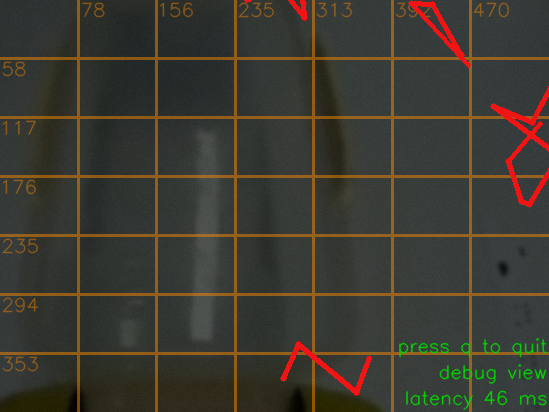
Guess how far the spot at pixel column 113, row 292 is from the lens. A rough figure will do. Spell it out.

Seventeen centimetres.

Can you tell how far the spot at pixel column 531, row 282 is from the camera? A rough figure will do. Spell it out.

Thirty-two centimetres.

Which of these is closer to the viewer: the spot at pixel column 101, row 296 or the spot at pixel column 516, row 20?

The spot at pixel column 101, row 296.

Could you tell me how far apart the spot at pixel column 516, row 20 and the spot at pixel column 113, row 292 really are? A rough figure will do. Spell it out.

Sixty-six centimetres.

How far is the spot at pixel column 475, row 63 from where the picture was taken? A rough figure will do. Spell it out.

Forty-three centimetres.

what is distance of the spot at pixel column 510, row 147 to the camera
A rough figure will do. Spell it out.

Thirty-eight centimetres.

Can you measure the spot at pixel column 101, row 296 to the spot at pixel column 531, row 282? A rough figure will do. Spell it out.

Thirty-four centimetres.

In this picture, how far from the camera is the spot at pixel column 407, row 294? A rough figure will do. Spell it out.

Twenty-eight centimetres.

